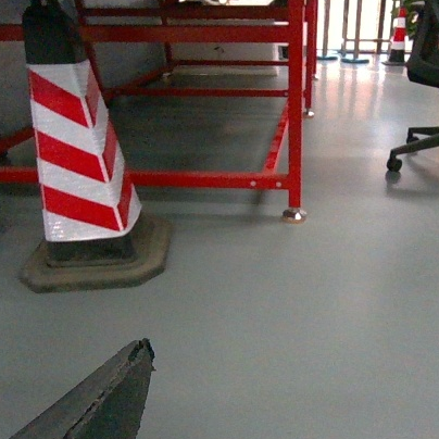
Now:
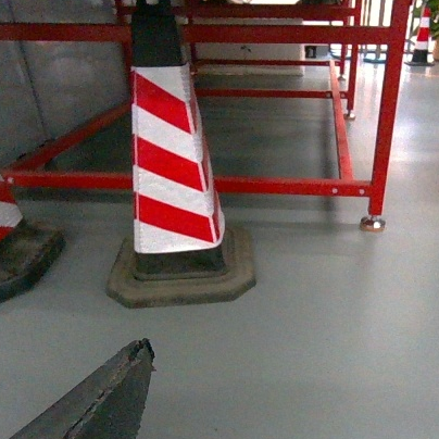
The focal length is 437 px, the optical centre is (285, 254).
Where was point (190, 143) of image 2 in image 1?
[89, 137]
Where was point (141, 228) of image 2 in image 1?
[49, 218]
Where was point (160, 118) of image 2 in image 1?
[57, 113]
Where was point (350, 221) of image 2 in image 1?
[273, 213]
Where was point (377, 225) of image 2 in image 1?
[298, 217]
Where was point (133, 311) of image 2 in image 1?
[39, 296]
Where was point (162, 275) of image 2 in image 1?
[72, 262]
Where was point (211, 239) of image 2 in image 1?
[117, 228]
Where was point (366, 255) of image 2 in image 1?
[279, 245]
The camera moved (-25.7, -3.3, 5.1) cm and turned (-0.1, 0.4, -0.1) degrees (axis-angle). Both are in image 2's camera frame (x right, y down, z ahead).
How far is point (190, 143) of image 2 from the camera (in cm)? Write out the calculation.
Match in image 1: (89, 137)
Lens distortion: small
Corrected for the turn = (89, 137) rotated by (0.1, -0.4, 0.1) degrees = (85, 135)
Disparity in x = 85 − 190 = -105 px
Pixels from centre = 85 − 285 = -200 px
Depth = (focal length × move right − pixels from centre × move ahead) ÷ disparity = (437 × (-25.7) − (-200) × 5.1) ÷ (-105) = (-11230.9 − (-1020)) ÷ (-105) = -10210.9 ÷ (-105) = 97.2 cm
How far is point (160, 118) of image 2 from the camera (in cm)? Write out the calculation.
Match in image 1: (57, 113)
Lens distortion: small
Corrected for the turn = (57, 113) rotated by (0.1, -0.4, 0.1) degrees = (53, 111)
Disparity in x = 53 − 160 = -107 px
Pixels from centre = 53 − 285 = -232 px
Depth = (focal length × move right − pixels from centre × move ahead) ÷ disparity = (437 × (-25.7) − (-232) × 5.1) ÷ (-107) = (-11230.9 − (-1183.2)) ÷ (-107) = -10047.7 ÷ (-107) = 93.9 cm
